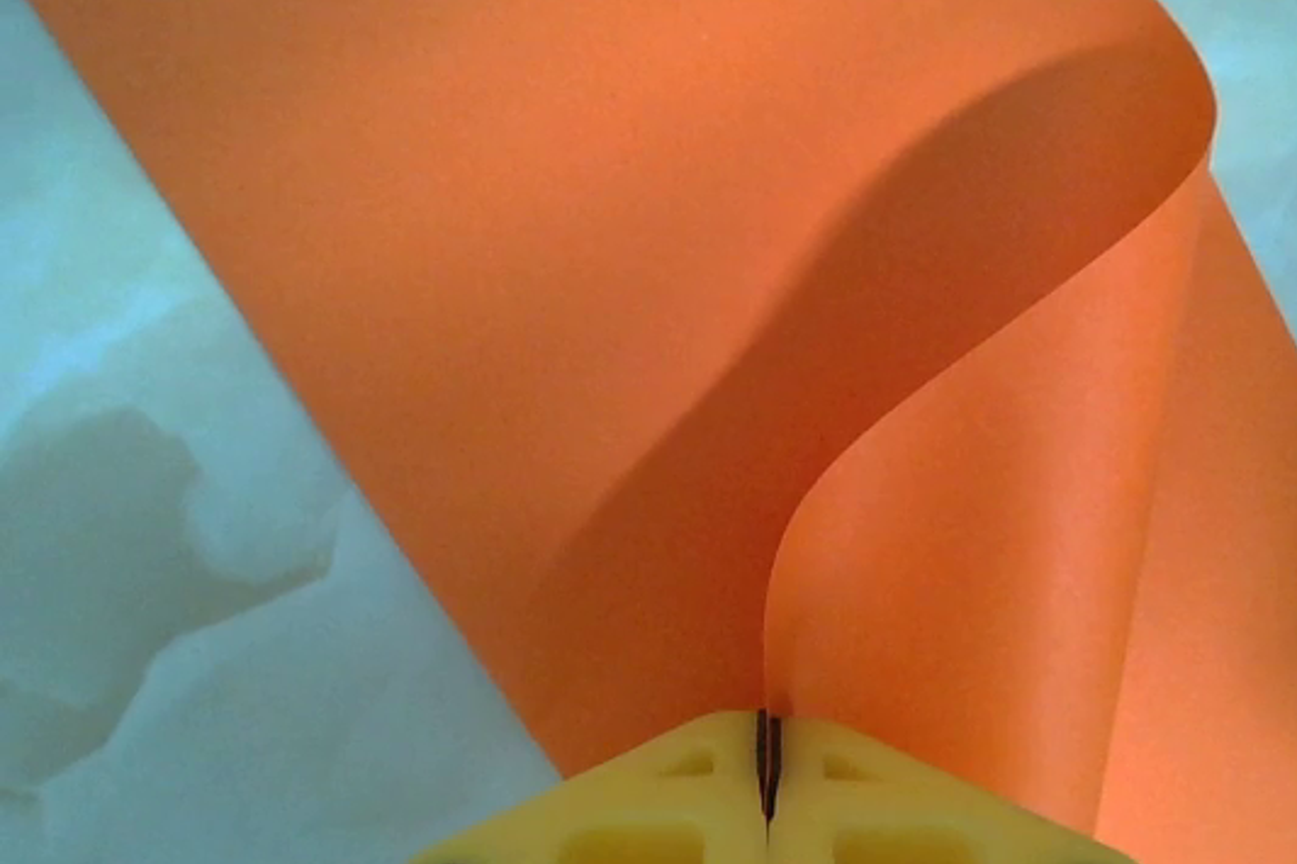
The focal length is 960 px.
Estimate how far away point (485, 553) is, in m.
0.10
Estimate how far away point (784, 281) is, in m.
0.10
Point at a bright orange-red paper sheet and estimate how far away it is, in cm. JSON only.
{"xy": [706, 203], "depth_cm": 10.0}
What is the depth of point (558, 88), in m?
0.10
